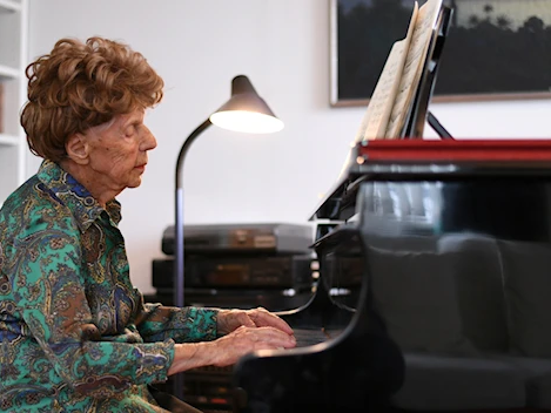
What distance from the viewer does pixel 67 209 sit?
1.52 metres

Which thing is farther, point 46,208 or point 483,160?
point 46,208

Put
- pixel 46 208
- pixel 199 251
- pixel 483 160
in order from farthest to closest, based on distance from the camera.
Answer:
pixel 199 251, pixel 46 208, pixel 483 160

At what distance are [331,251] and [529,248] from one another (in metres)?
0.81

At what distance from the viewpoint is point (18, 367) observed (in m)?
1.51

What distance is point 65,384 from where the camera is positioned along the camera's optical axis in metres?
1.49

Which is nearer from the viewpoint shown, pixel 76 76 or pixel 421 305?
pixel 421 305

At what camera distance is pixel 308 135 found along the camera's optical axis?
3723mm

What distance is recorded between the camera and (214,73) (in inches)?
152

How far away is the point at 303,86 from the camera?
12.3 feet

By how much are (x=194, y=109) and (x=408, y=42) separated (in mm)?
2345

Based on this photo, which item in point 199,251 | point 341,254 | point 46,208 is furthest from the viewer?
point 199,251

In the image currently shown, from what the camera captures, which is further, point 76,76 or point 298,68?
point 298,68

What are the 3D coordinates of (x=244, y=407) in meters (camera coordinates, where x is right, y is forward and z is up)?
(-0.04, 1.12, -0.28)

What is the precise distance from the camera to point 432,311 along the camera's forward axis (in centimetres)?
116

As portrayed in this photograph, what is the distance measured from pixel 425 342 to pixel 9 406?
808 mm

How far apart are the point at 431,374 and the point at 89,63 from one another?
0.92 meters

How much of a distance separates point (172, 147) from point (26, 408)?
2.47 metres

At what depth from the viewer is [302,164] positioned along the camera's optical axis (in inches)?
146

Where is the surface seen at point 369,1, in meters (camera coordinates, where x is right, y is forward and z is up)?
(0.42, 3.65, 0.92)

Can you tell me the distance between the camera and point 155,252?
3902 mm

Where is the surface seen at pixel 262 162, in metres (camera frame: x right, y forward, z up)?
(-0.06, 3.76, 0.20)

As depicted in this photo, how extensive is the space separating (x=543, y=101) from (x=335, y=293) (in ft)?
6.35
